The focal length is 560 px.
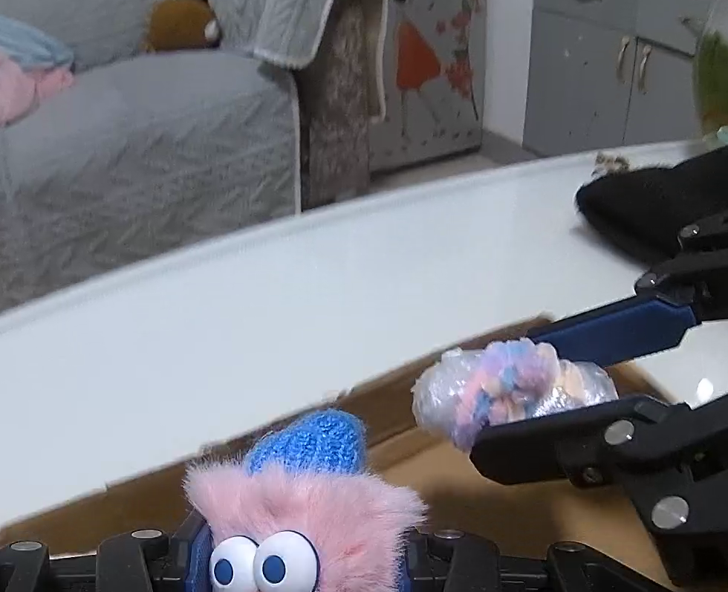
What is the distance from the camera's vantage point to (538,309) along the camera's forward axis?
0.317 metres

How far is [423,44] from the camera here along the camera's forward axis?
55.21 inches

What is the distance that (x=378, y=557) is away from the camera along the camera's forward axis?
105 mm

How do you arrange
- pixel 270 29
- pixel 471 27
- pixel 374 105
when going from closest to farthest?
pixel 270 29 → pixel 374 105 → pixel 471 27

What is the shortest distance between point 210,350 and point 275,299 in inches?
2.07

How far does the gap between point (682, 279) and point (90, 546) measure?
0.207 m

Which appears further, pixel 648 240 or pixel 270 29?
pixel 270 29

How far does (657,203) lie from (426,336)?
19.2 cm

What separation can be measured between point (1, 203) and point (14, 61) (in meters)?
0.533

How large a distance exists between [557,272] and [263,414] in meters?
0.211

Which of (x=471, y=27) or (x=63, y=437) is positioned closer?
(x=63, y=437)

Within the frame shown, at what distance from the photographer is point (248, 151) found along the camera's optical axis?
1043 mm

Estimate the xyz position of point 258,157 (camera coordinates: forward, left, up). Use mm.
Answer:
(1062, 200, 275)

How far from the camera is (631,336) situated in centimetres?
15.0

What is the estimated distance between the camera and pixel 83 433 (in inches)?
9.37

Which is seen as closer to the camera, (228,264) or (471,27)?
(228,264)

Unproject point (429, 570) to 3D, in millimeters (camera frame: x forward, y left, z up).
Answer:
(95, -13, -51)

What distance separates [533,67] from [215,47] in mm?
846

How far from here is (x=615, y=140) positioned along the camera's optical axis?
1.284 metres

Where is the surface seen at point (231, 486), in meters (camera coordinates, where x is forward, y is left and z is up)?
(0.119, 0.030, -0.043)

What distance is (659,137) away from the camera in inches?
45.82

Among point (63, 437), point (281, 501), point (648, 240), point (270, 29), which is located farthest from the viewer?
point (270, 29)

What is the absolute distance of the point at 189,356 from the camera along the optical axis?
0.282 meters
